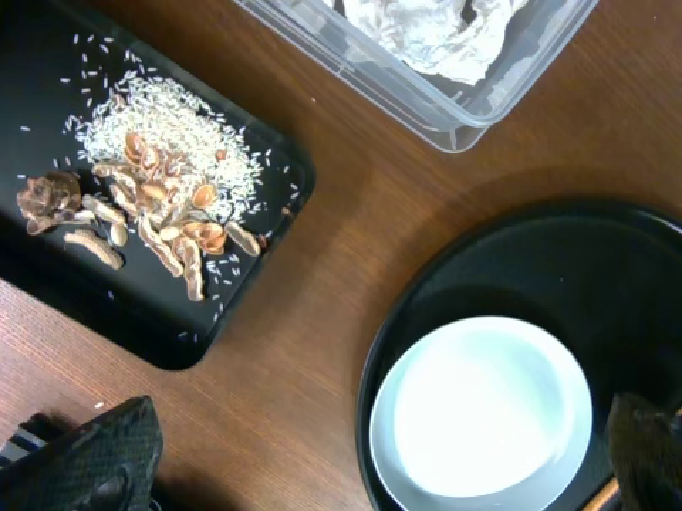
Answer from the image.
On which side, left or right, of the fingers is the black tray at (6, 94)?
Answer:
left
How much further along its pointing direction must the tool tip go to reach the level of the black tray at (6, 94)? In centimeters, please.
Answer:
27
